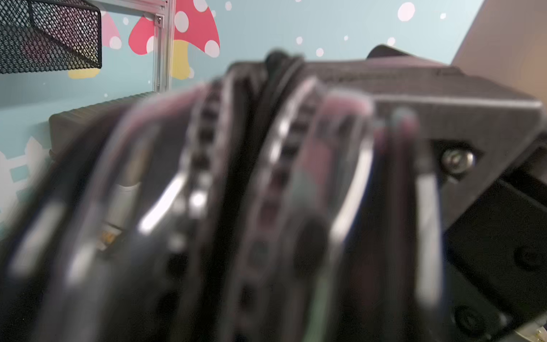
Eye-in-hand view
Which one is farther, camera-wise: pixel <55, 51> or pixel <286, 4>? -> Between pixel <55, 51> and pixel <286, 4>, the more distant from the lens is pixel <286, 4>.
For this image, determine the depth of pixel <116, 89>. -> From the lens, pixel <116, 89> is about 0.63 metres away.
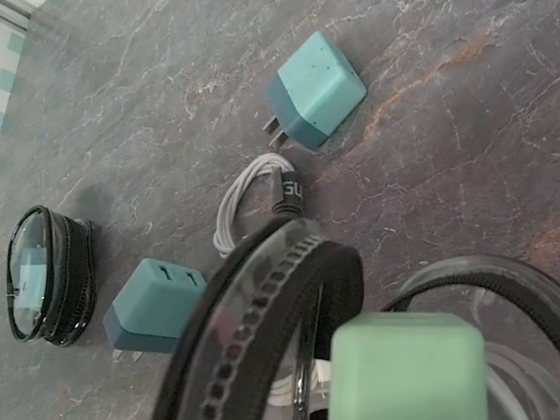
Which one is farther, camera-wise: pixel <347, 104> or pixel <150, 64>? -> Between pixel <347, 104> and pixel <150, 64>, the more distant from the lens is pixel <150, 64>.
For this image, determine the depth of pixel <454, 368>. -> From the lens, pixel <454, 368> is about 0.07 metres away.
